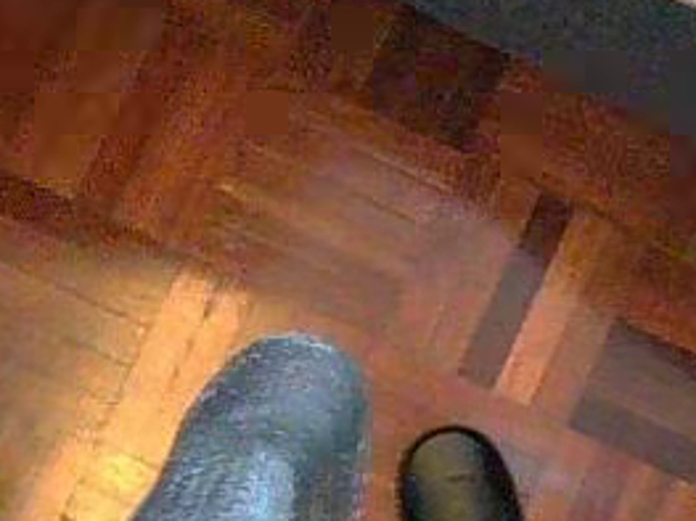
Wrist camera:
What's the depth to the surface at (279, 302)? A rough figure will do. 68 centimeters
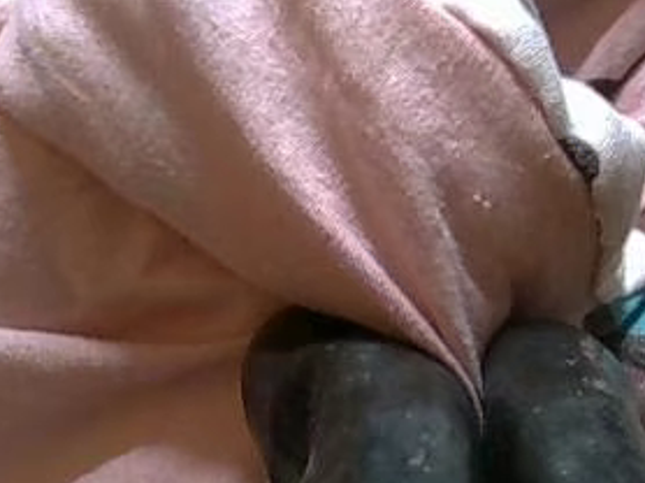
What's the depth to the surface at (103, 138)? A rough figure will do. 10 centimeters
